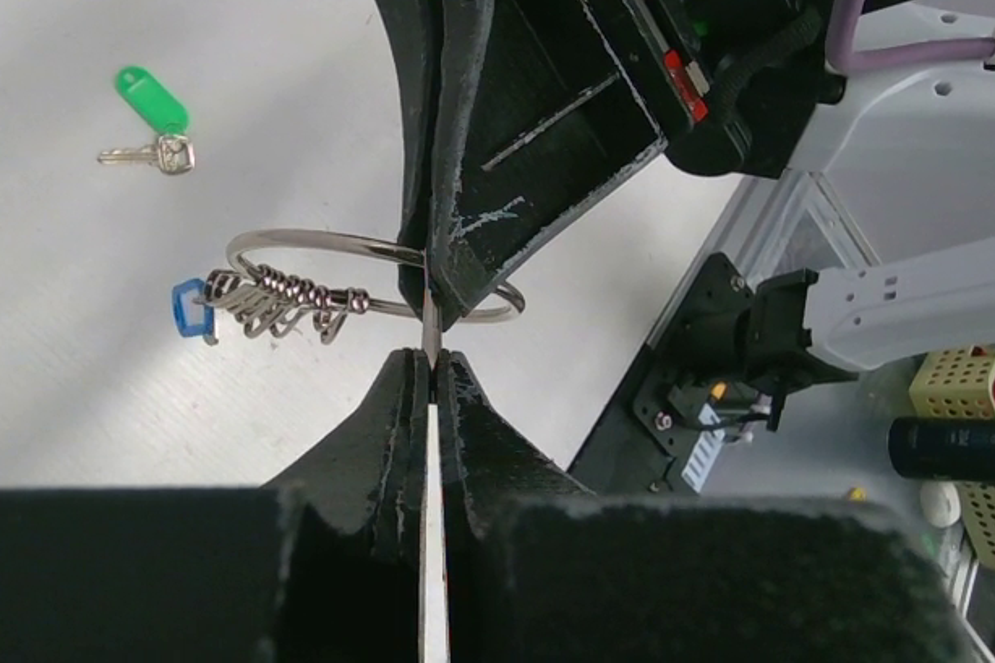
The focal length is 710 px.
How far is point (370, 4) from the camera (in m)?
0.51
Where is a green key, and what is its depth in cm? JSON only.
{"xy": [143, 91], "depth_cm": 41.4}
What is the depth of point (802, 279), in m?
0.51
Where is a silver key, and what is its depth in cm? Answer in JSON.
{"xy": [167, 153], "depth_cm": 42.1}
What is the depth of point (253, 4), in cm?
46.6
